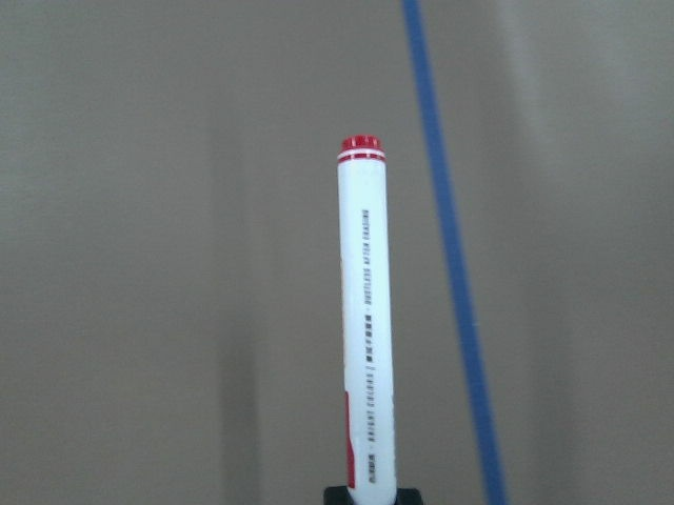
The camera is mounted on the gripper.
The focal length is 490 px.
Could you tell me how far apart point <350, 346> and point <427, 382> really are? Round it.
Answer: approximately 13 centimeters
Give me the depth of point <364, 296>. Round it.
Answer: approximately 13 centimeters
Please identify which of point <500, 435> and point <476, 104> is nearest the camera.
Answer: point <500, 435>
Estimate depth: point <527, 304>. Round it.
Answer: approximately 26 centimeters
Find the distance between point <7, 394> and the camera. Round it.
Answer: approximately 25 centimeters
